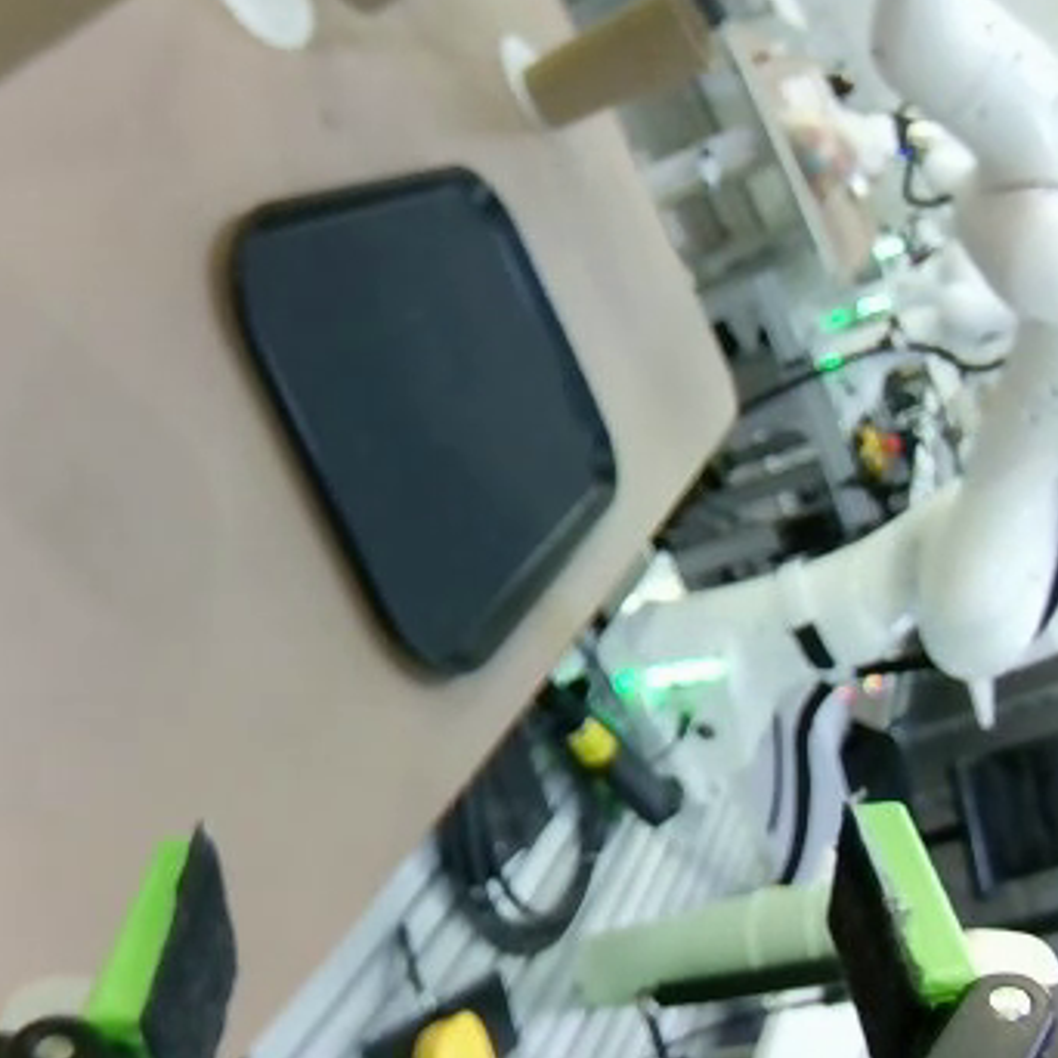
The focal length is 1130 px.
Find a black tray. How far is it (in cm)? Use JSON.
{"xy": [419, 369], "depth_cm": 65.3}
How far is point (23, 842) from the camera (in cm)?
34.8
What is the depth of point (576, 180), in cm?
98.6
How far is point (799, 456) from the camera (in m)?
2.84
